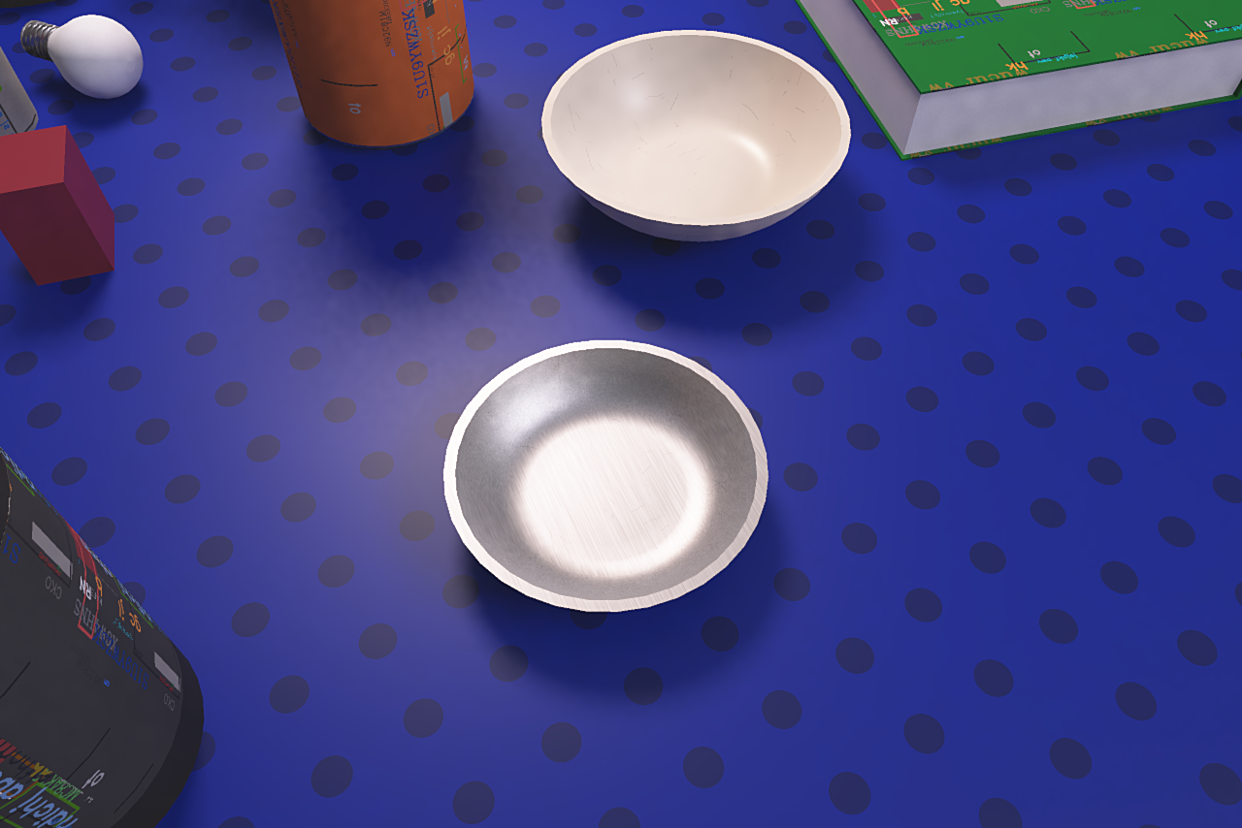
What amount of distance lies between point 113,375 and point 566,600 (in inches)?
6.59

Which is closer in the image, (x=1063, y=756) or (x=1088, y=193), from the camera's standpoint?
(x=1063, y=756)

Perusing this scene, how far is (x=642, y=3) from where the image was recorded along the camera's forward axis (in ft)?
1.411

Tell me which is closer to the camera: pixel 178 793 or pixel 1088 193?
pixel 178 793

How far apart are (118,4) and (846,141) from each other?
31.9cm

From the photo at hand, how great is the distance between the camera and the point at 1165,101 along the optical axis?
1.260ft

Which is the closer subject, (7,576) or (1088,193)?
(7,576)

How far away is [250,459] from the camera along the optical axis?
290mm

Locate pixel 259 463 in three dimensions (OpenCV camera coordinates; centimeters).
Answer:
(-10.5, 1.4, 28.9)

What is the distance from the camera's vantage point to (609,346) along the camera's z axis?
0.959 ft

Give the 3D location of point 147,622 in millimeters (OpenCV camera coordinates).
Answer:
(-106, 47, 223)

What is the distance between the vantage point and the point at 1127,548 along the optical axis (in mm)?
273

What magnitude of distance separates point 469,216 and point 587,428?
10.4 centimetres

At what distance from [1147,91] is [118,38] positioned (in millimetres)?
387

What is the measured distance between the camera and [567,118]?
348mm

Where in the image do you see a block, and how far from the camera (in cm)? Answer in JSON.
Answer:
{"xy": [53, 207], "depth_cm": 31.0}

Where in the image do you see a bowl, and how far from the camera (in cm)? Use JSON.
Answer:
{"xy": [605, 475], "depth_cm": 28.2}

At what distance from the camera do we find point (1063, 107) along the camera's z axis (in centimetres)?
37.2

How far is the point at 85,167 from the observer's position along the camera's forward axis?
0.331 metres
